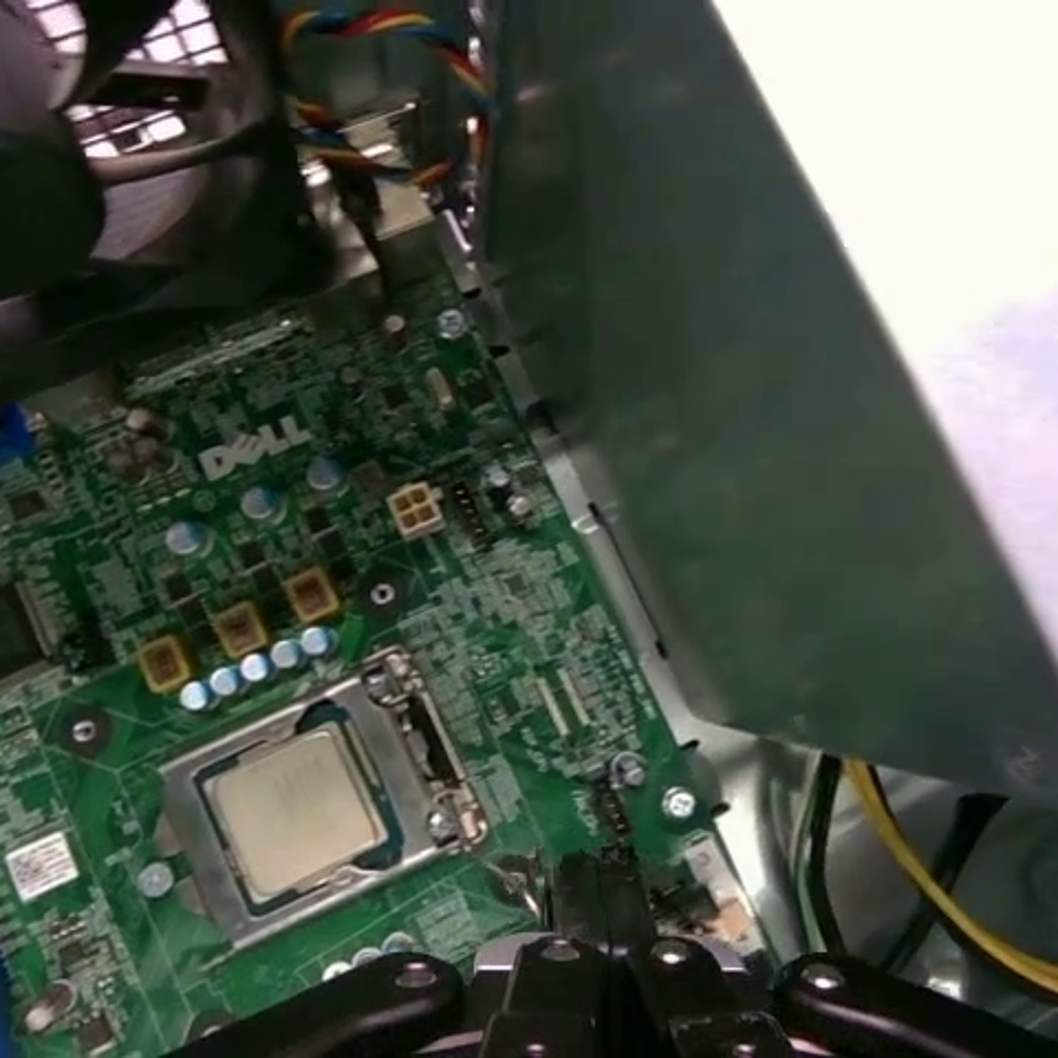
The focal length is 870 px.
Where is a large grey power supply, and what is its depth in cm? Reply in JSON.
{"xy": [869, 285], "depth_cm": 8.2}
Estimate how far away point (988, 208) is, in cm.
8.3
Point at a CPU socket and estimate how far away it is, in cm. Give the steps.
Pixel: (327, 799)
Edges: (186, 858), (447, 739)
Apparent size = √((447 - 186)² + (858 - 739)²) = 287 px
Real size ≈ 6.4 cm
Depth = focal length × real size / apparent size = 870 × 6.4 / 287 = 19.4 cm
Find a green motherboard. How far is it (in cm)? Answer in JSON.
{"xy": [155, 629], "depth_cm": 20.7}
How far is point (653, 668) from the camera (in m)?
0.223
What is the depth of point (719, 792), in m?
0.223
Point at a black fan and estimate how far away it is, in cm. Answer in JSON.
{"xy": [7, 258], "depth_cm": 12.5}
